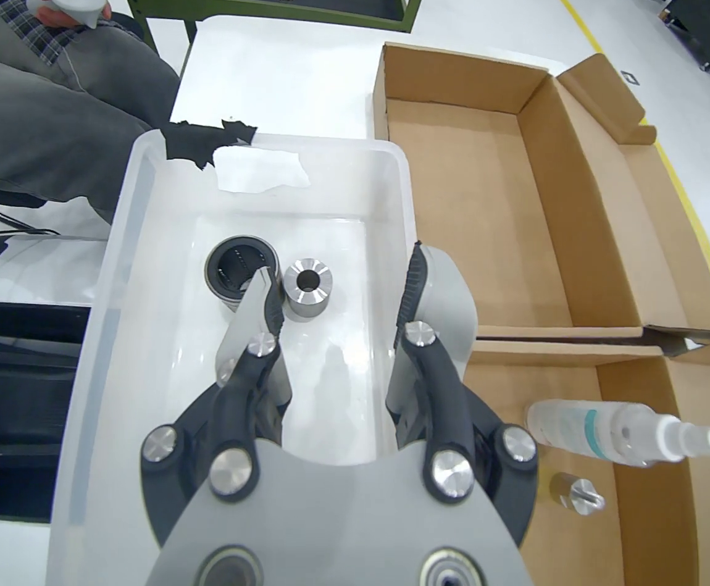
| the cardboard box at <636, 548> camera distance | 23.6 cm |
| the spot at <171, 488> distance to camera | 6.4 cm |
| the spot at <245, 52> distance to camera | 36.0 cm |
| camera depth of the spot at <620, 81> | 32.8 cm |
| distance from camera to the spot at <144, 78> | 42.6 cm |
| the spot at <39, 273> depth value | 46.7 cm |
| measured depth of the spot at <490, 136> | 36.3 cm |
